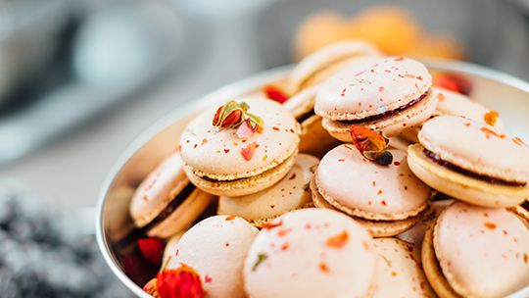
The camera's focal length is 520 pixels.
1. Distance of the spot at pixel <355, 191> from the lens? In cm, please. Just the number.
19.3
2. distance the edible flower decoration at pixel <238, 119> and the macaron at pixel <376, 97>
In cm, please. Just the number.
5.5
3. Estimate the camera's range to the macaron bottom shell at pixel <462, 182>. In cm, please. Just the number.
17.9
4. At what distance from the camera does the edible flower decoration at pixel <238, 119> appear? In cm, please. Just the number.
21.2
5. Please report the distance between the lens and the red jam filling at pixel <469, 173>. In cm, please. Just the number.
18.0
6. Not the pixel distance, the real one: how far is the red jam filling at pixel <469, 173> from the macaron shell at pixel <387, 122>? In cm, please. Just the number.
3.7
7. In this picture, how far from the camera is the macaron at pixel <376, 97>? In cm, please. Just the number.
20.1
